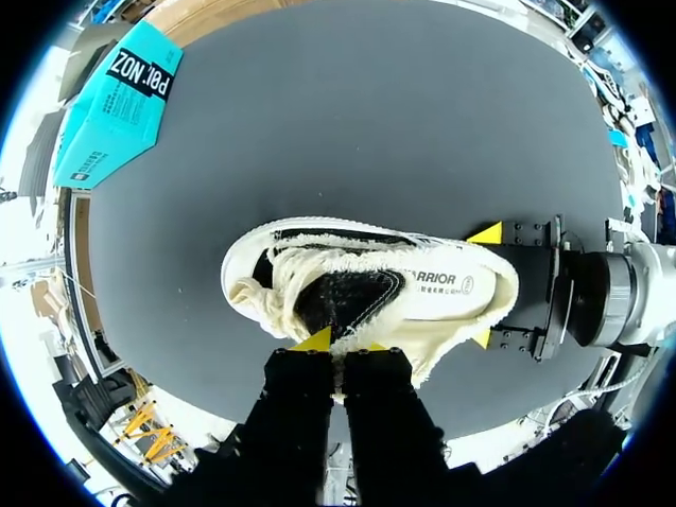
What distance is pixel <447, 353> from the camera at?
0.204 m or so.
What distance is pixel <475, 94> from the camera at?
0.172 m or so.
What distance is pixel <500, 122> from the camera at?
0.171 m or so.
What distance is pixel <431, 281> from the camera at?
0.158 m or so.
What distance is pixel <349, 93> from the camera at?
0.193 m or so.
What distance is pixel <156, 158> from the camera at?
0.235 m or so.
